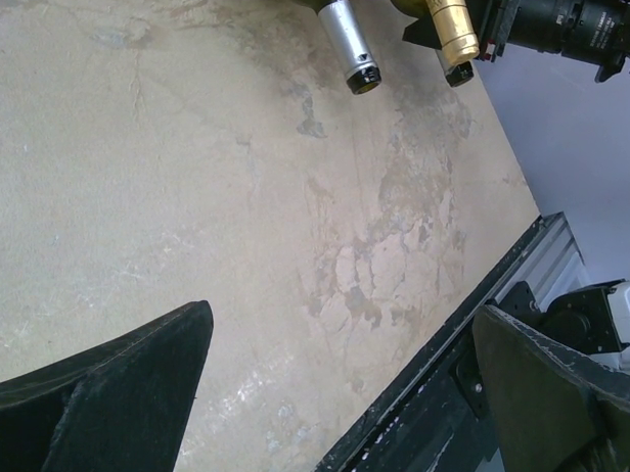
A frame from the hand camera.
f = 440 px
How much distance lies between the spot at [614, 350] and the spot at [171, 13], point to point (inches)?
19.3 in.
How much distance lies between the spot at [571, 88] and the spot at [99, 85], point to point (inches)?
23.7 in.
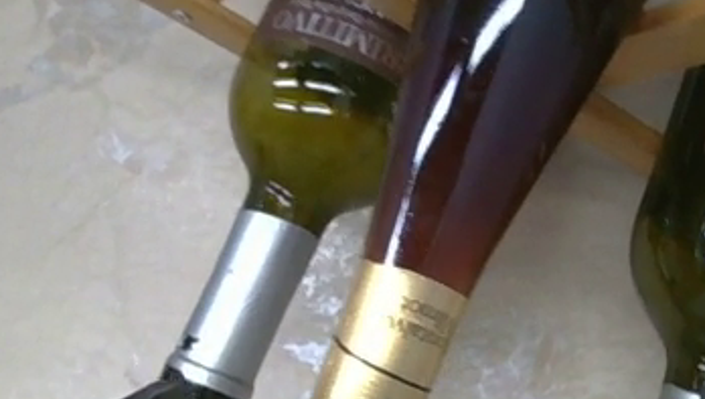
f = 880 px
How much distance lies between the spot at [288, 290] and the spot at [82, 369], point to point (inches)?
6.0 in.
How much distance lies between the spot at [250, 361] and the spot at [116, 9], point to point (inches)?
10.4 in.
